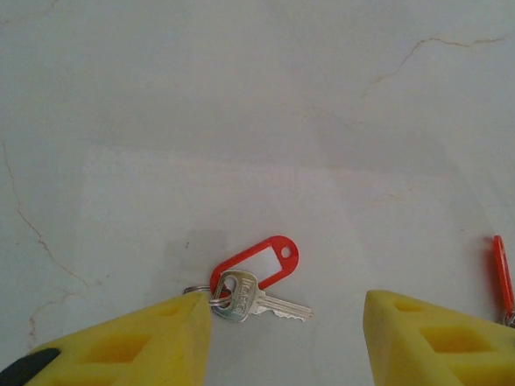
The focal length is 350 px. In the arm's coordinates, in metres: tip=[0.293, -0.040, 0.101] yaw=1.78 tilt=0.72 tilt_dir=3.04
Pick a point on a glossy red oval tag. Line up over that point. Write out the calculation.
Glossy red oval tag: at (274, 277)
Going straight down, the gripper lands at: (244, 286)
Offset right in the image ≈ 0.016 m
Offset up in the image ≈ 0.004 m
Image right, in the arm's axes = (cos(yaw), sin(yaw)) = (cos(1.78), sin(1.78)) = (-0.208, 0.978)
Image up, in the arm's axes = (-sin(yaw), cos(yaw)) = (-0.978, -0.208)
Move = offset right × image right + offset up × image up = 0.016 × (-0.208, 0.978) + 0.004 × (-0.978, -0.208) = (-0.007, 0.015) m
Goal = tip + move = (0.293, -0.040) + (-0.007, 0.015) = (0.286, -0.025) m
Length of the move = √((-0.007)² + 0.015²) = 0.017 m
Lined up already (within 0.02 m)? 0.017 < 0.02, so yes
